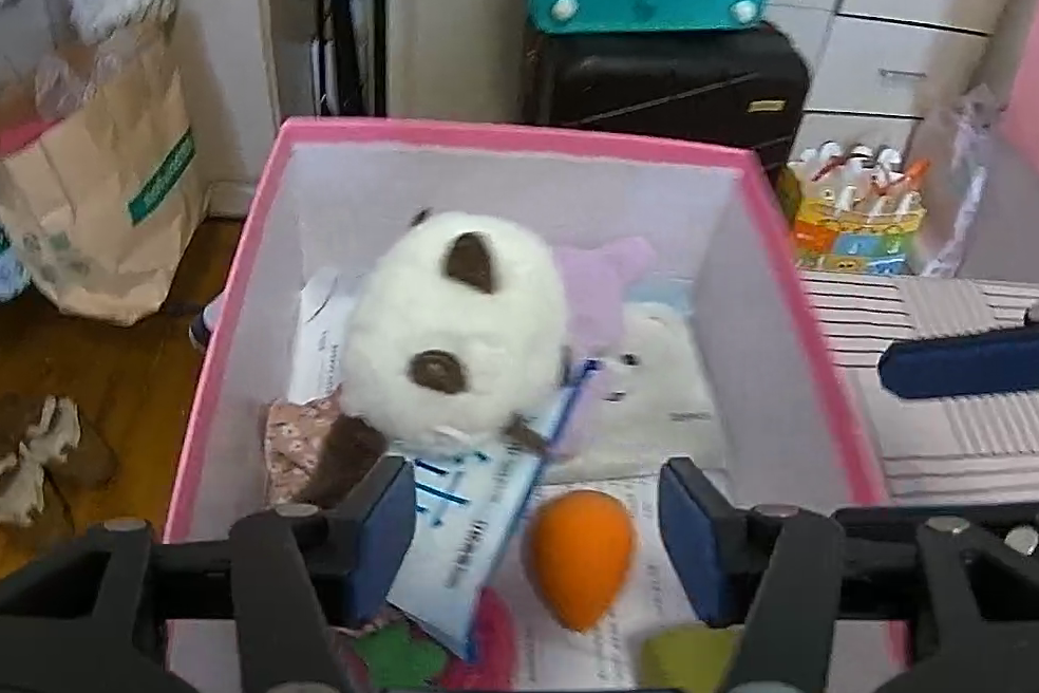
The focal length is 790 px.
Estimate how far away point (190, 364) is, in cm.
111.2
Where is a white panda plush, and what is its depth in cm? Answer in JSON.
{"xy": [457, 323], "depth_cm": 22.6}
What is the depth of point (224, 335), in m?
0.231
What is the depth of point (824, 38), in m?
1.105
